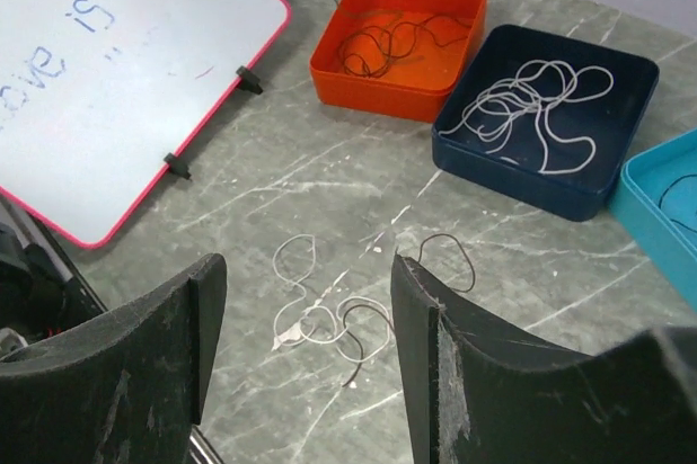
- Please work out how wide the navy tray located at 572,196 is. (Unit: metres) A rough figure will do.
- Something like 0.19 metres.
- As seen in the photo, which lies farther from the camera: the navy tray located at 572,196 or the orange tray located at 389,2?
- The orange tray is deeper.
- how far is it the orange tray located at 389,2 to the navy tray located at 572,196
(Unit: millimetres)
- Roughly 385 millimetres in a straight line.
